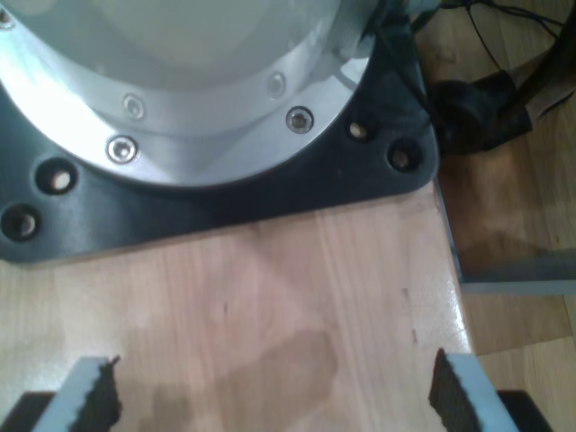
Q: At what distance from the camera does the point at <550, 231> appear?
(a) 60.4 centimeters
(b) 100.6 centimeters
A: (b) 100.6 centimeters
Q: Between the point at <172, 221> and the point at <550, 231>, what's the distance?
(a) 98.7 centimeters
(b) 69.0 centimeters
A: (a) 98.7 centimeters
Q: How much distance separates the camera from the point at <328, 139>?
(a) 35.5 centimeters
(b) 3.7 centimeters
(c) 7.9 centimeters
(d) 16.8 centimeters
A: (d) 16.8 centimeters
Q: depth from camera for the point at <459, 25>
(a) 68.9 centimeters
(b) 103.2 centimeters
(c) 154.5 centimeters
A: (b) 103.2 centimeters
Q: Is the point at <422, 328> further back in the scene than the point at <274, 116>?
(a) No
(b) Yes
A: (b) Yes
Q: 20 centimeters: is the point at <172, 221> farther than that from the camera?
(a) No
(b) Yes
A: (a) No
Q: How far is the point at <18, 370> from me, looking through this camera?
(a) 4.9 centimeters
(b) 16.9 centimeters
(c) 11.2 centimeters
(d) 7.4 centimeters
A: (b) 16.9 centimeters
